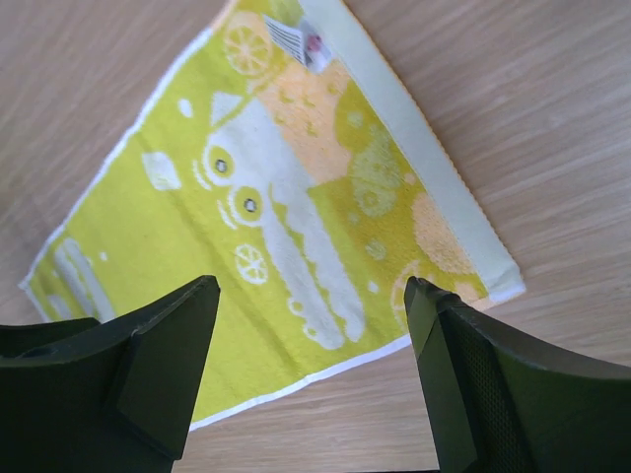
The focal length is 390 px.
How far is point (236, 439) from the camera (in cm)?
35.6
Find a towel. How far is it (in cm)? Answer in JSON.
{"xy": [272, 174], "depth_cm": 25.0}
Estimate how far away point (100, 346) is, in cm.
7.5
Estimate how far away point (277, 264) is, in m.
0.271
